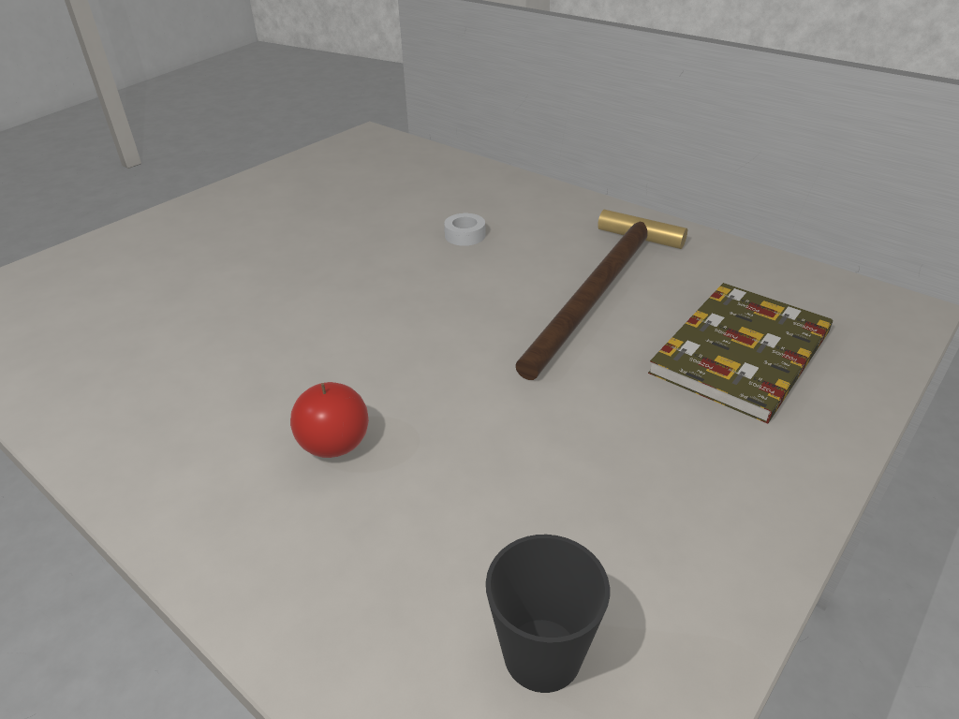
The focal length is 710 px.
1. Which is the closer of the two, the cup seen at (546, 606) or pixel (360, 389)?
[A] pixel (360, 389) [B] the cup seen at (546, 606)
B
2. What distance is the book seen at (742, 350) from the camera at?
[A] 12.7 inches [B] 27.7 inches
B
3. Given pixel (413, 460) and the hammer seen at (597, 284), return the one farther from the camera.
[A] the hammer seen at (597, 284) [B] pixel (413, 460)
A
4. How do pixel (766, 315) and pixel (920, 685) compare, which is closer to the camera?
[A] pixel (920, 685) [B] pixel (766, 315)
B
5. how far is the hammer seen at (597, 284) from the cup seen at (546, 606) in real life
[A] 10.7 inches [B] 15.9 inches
B
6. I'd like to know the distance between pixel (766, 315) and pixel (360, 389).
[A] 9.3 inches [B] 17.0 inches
B
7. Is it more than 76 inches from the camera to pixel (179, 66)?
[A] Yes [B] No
A
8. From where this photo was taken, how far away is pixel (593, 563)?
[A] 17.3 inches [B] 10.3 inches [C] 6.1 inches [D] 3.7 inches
A
